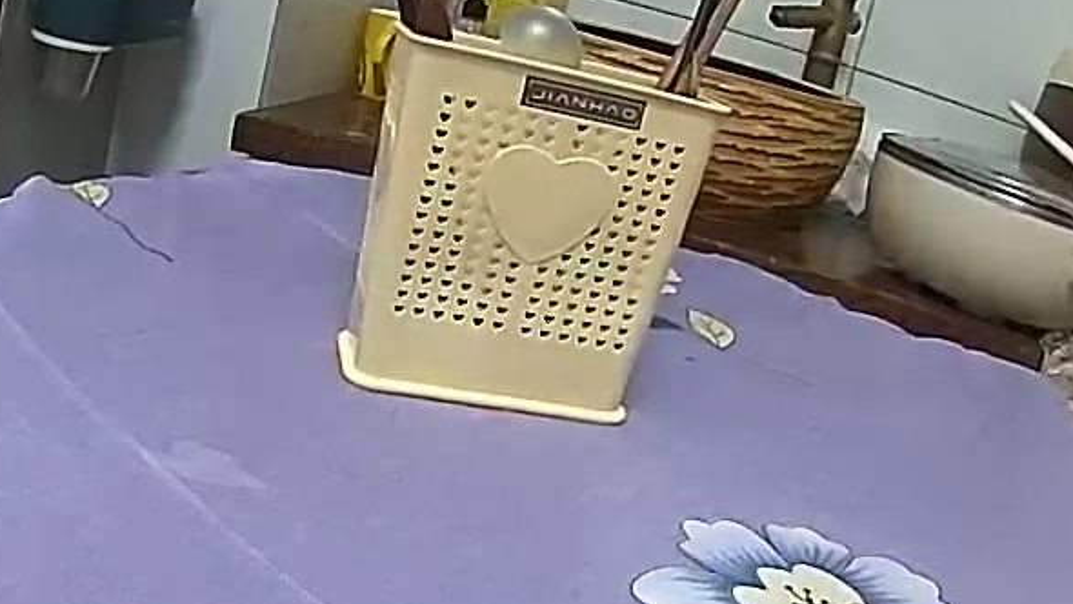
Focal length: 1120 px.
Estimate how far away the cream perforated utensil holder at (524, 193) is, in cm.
49.4
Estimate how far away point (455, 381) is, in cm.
49.9
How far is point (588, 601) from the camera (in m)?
0.366
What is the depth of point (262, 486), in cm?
38.9
